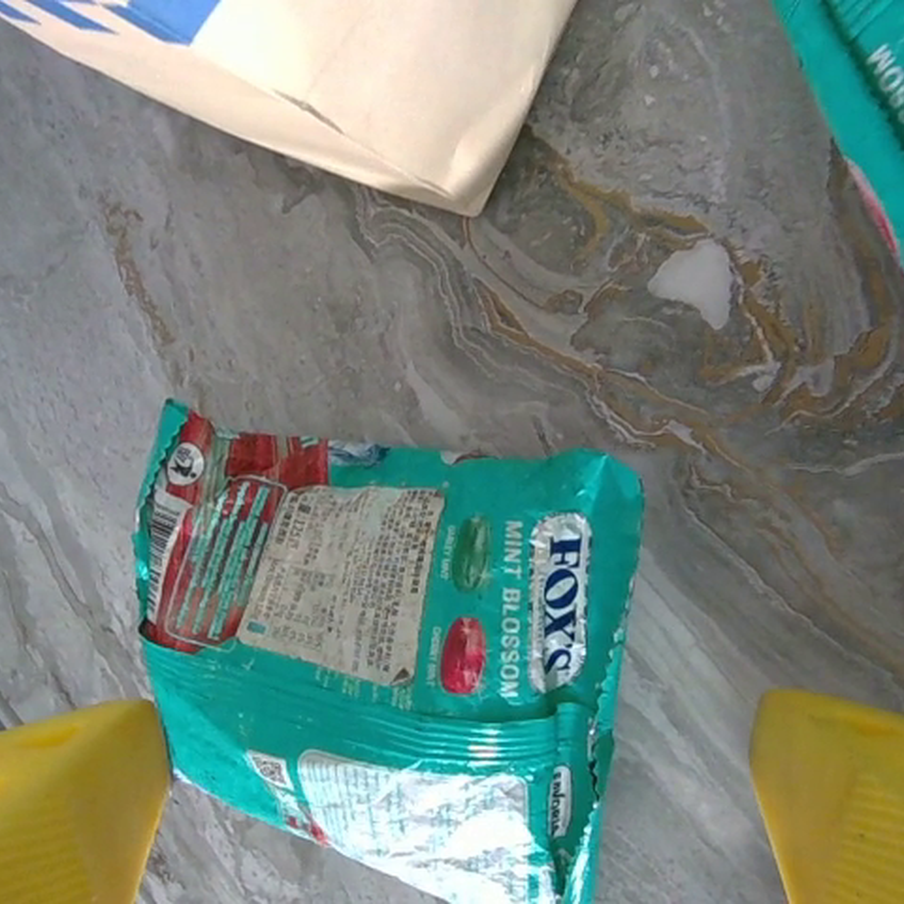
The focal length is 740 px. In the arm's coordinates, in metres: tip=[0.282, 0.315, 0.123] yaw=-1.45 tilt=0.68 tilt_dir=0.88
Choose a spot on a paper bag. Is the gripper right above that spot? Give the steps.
Paper bag: at (400, 95)
Spot straight below the gripper: (659, 601)
Error right in the image ~ -0.036 m
Error up in the image ~ 0.111 m
Image right, in the arm's axes = (cos(yaw), sin(yaw)) = (cos(-1.45), sin(-1.45)) = (0.121, -0.993)
Image up, in the arm's axes = (-sin(yaw), cos(yaw)) = (0.993, 0.121)
Move = error right * image right + error up * image up = -0.036 * (0.121, -0.993) + 0.111 * (0.993, 0.121) = (0.106, 0.049) m
New position = tip + move = (0.282, 0.315) + (0.106, 0.049) = (0.388, 0.364) m
Distance to move = sqrt(0.106**2 + 0.049**2) = 0.117 m
Lined up (within 0.02 m)? 0.117 >= 0.02, so no
